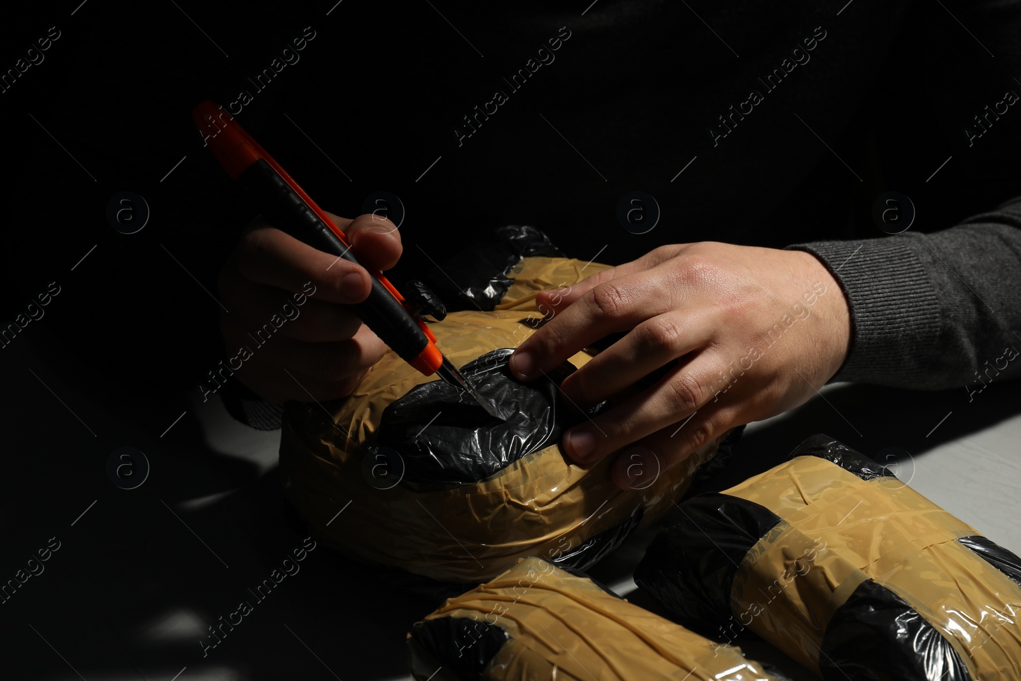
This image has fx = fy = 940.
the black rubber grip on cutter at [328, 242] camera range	38.3 centimetres
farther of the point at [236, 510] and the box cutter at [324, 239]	the point at [236, 510]
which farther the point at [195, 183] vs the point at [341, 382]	the point at [195, 183]
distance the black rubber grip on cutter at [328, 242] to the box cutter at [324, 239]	0.2 centimetres
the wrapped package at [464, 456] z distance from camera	38.4 centimetres
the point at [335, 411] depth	41.3 centimetres
